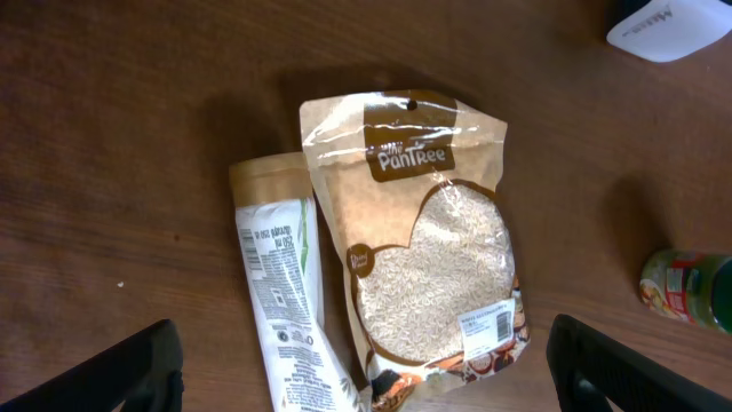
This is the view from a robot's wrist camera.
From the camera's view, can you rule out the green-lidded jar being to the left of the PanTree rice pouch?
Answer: Yes
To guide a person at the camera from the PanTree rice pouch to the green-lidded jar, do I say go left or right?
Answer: Right
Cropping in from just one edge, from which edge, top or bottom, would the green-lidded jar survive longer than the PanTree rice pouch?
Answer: Top
